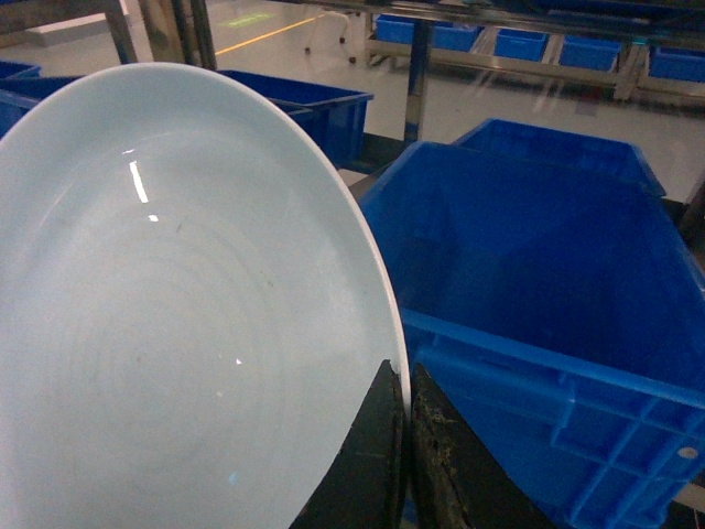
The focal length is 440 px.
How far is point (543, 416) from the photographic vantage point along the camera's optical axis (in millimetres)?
294

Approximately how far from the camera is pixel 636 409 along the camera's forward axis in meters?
0.273

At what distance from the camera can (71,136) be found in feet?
0.440

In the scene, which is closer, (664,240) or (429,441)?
(429,441)

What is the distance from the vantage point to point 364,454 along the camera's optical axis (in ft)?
0.231

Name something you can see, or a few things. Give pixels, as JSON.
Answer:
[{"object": "blue crate", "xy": [550, 287]}, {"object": "blue tray", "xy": [529, 265]}]

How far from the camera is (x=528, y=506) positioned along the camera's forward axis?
0.206ft

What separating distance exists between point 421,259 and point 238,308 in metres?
0.580

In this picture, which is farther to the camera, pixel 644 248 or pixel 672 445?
pixel 644 248

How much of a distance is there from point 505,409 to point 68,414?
0.258 m

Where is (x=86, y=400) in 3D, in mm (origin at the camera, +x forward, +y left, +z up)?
(141, 86, -40)

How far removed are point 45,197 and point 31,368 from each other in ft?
0.183

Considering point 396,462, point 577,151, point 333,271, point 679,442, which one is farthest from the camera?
point 577,151

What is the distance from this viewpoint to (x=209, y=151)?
0.126 metres

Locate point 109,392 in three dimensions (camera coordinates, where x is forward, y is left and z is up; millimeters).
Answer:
(139, 78, -37)

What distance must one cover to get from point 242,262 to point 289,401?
4.1 cm

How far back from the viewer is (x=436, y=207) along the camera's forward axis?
0.706 meters

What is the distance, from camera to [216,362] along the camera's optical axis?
128mm
